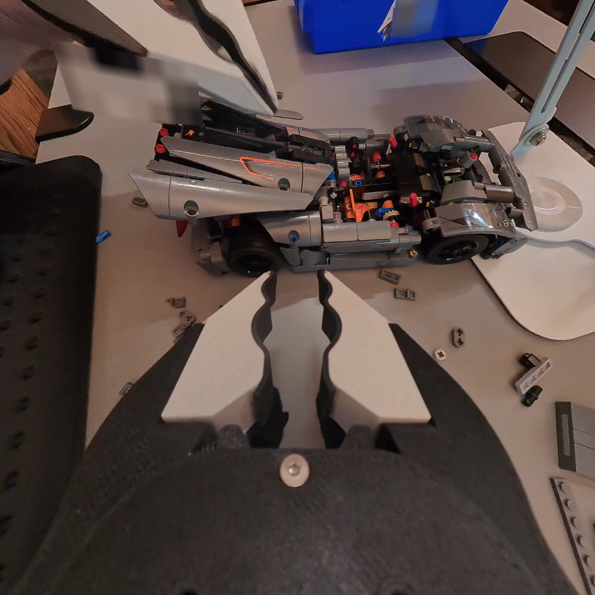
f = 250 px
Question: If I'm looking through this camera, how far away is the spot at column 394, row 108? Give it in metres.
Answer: approx. 0.313 m

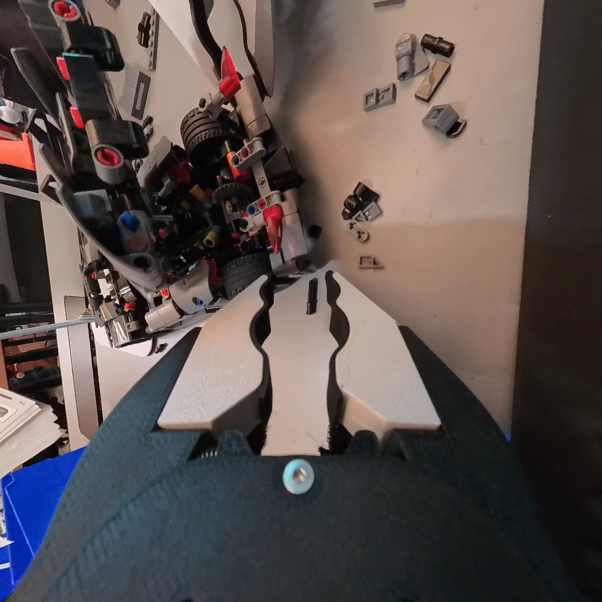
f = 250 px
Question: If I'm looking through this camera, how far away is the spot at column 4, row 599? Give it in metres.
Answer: approx. 1.300 m

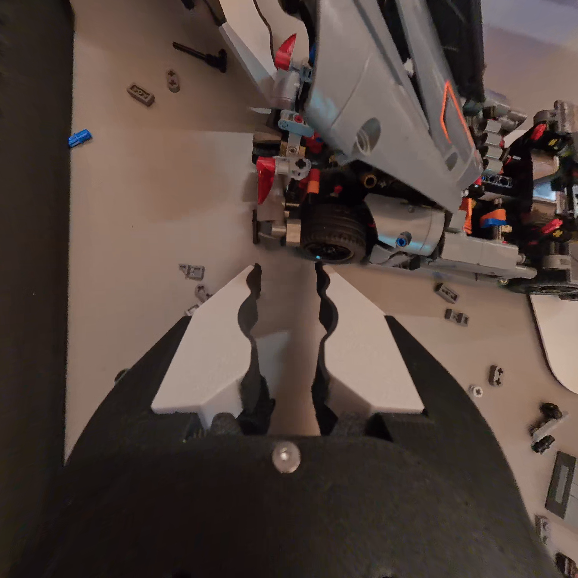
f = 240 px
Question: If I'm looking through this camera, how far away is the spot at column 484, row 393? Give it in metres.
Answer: approx. 0.175 m

